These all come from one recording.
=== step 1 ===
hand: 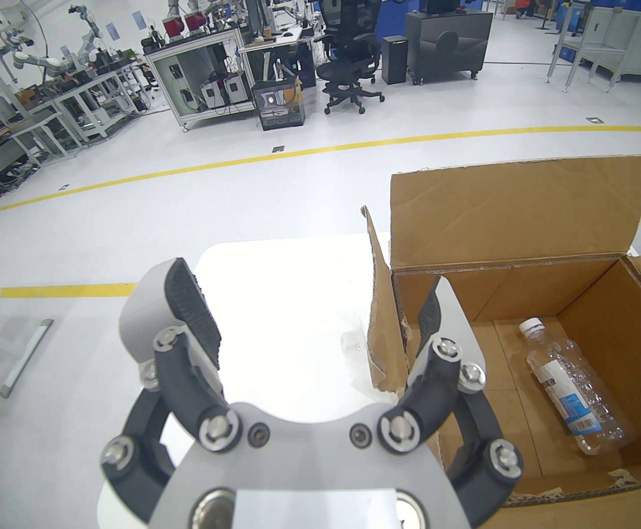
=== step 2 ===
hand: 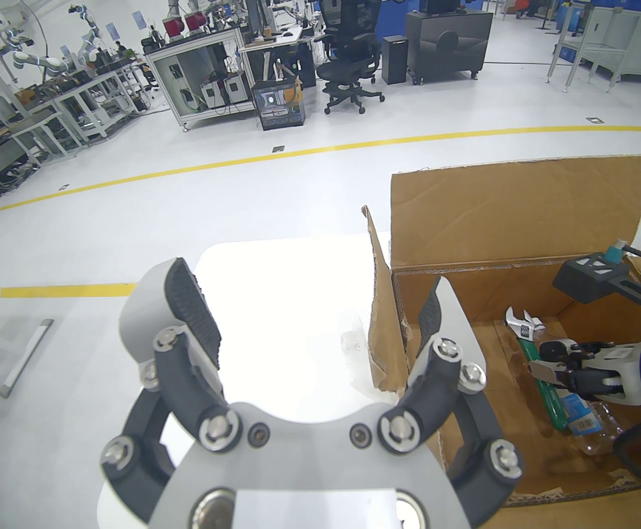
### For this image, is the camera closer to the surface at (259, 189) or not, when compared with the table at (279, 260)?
no

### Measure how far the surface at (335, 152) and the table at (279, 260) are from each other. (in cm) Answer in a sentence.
The straight-line distance between the surface at (335, 152) and the table at (279, 260) is 183 centimeters.

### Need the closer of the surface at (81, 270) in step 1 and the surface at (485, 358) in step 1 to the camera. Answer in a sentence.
Of the surface at (81, 270) in step 1 and the surface at (485, 358) in step 1, nearest the camera position is the surface at (485, 358) in step 1.

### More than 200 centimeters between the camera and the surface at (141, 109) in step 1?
yes

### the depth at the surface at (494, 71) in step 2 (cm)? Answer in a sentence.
The range from the camera to the surface at (494, 71) in step 2 is 291 centimeters.

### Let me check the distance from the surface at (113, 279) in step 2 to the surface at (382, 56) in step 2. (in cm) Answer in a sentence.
Going straight from the surface at (113, 279) in step 2 to the surface at (382, 56) in step 2 covers 385 centimeters.

